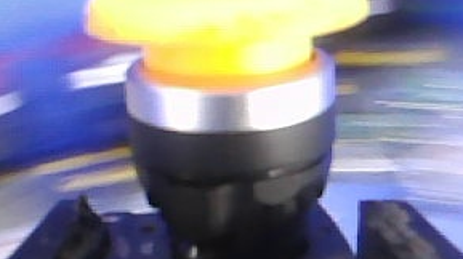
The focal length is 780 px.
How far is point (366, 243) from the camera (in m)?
0.104
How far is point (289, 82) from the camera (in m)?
0.093
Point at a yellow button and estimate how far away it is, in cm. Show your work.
Location: (207, 23)
Endpoints: (87, 29), (365, 14)
Size in the image = sqrt((365 - 87)^2 + (29 - 14)^2) = 278 px
Real size ≈ 3.4 cm
Depth = focal length * real size / size in the image = 780 * 3.4 / 278 = 9.5 cm
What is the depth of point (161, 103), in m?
0.095
